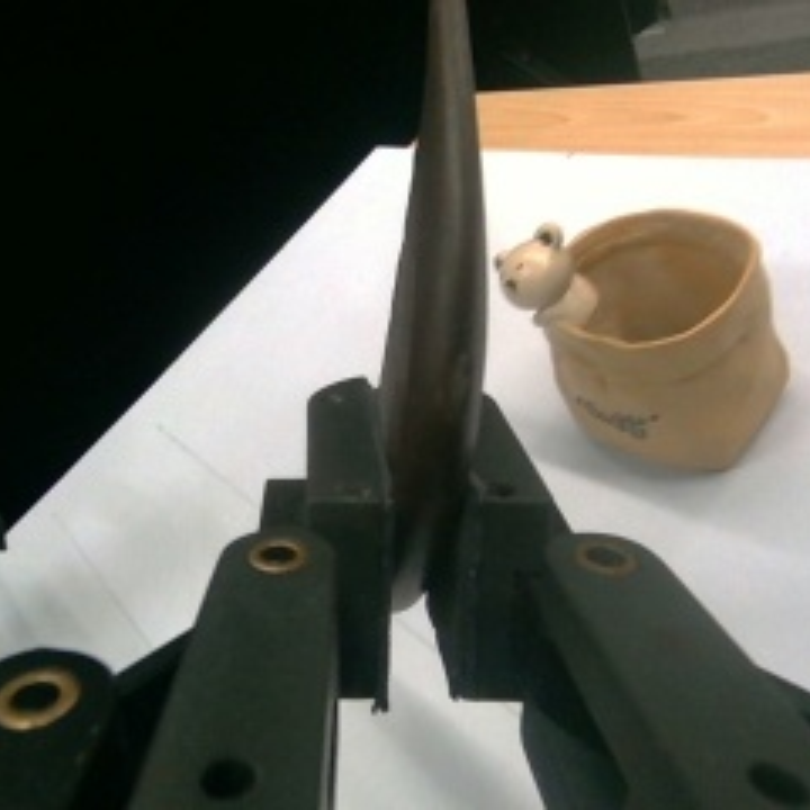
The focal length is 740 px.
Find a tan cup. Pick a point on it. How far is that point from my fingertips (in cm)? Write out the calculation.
Where the fingertips would meet: at (387, 447), depth ~ 11.2 cm
Tan cup: at (669, 366), depth ~ 24.3 cm
Forward = object depth - fingertip depth = 24.3 - 11.2 = 13.1 cm
Right of the fingertips ~ 10.4 cm
Down from the fingertips ~ -1.9 cm
Distance = sqrt(forward**2 + right**2 + down**2) = sqrt(13.1**2 + 10.4**2 + (-1.9)**2) = 16.8 cm
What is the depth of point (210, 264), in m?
1.262
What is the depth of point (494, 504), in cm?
7.6
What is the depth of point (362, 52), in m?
1.324
